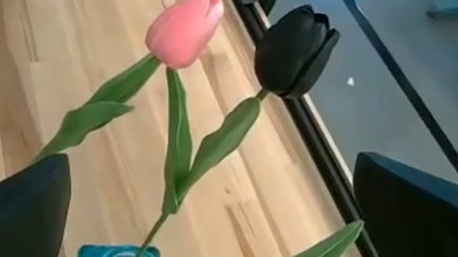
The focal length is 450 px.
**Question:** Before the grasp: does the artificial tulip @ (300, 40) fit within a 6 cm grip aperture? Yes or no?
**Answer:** yes

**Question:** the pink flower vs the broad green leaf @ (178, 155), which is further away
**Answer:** That would be the broad green leaf.

